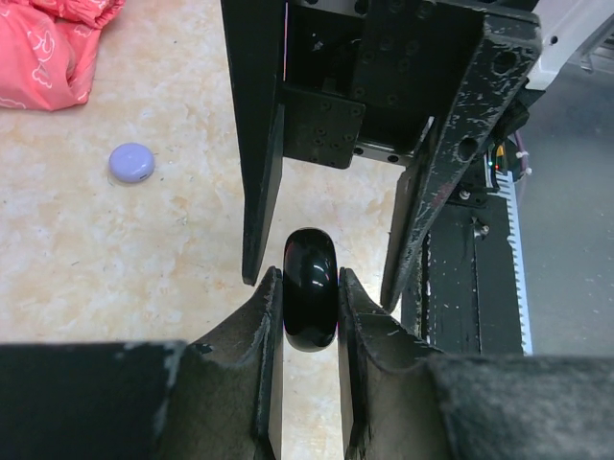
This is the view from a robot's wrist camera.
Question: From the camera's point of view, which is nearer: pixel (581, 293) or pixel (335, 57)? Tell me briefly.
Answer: Weighing pixel (581, 293) against pixel (335, 57) for camera distance, the nearer is pixel (335, 57).

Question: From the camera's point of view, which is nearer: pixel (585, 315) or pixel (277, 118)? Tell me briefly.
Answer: Weighing pixel (585, 315) against pixel (277, 118) for camera distance, the nearer is pixel (277, 118).

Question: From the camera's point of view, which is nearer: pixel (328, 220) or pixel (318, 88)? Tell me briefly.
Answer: Weighing pixel (328, 220) against pixel (318, 88) for camera distance, the nearer is pixel (318, 88).

